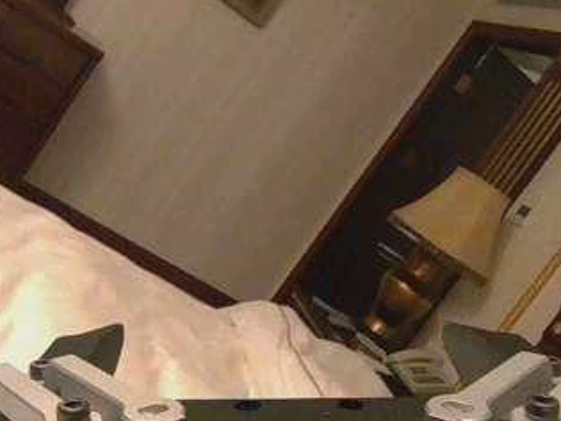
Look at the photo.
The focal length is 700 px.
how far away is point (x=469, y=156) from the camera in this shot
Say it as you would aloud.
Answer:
Three hundred thirty-two centimetres.
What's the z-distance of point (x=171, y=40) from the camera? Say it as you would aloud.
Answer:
Three hundred twenty-eight centimetres.
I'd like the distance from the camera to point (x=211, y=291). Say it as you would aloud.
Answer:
Three hundred seventy-five centimetres.
